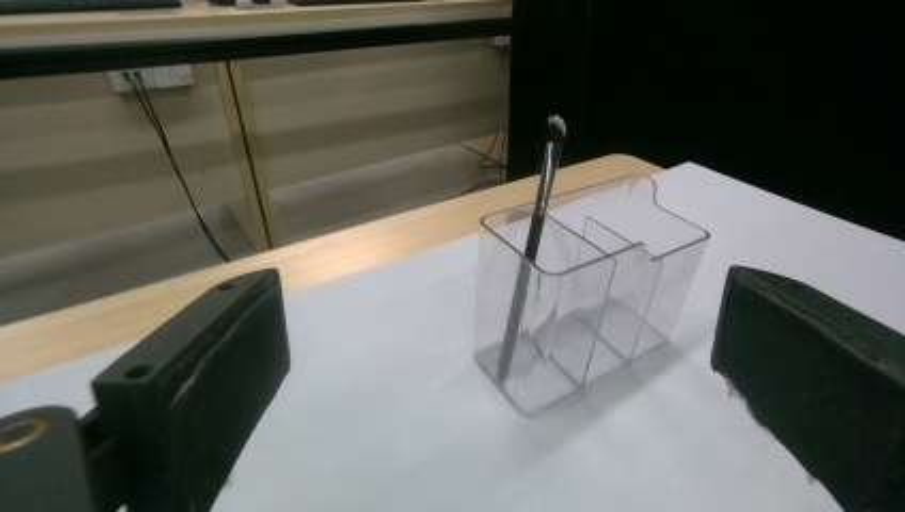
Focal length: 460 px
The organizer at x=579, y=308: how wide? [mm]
~145 millimeters
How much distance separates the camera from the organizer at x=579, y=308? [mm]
~227 millimeters
